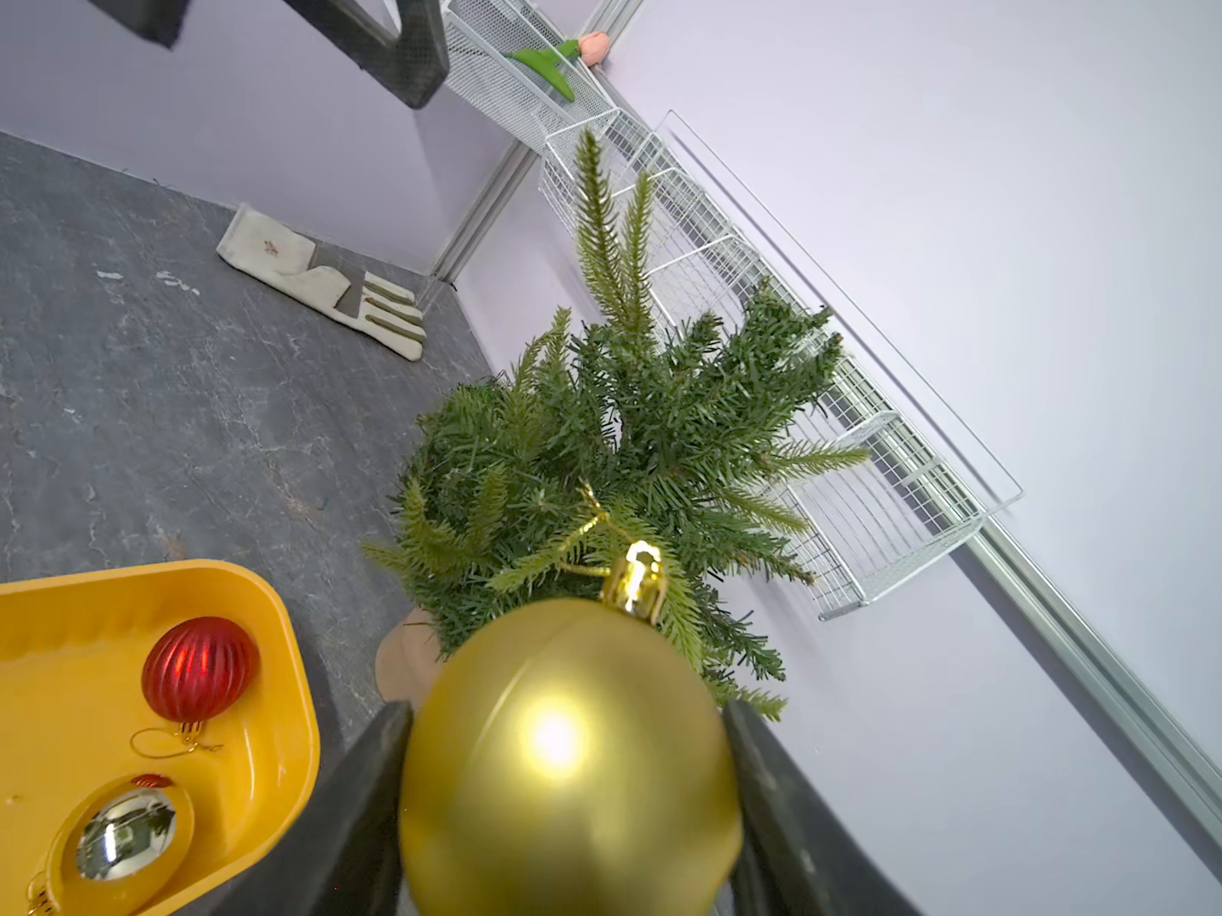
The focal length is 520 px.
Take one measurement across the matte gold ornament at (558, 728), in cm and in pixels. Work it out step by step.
True size ~ 4.6 cm
Endpoints: (413, 728), (722, 728)
Size in pixels = 722 - 413 = 309 px
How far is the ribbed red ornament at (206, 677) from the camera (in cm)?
30.0
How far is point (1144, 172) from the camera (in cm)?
39.1
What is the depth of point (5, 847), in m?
0.255
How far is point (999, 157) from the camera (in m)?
0.447
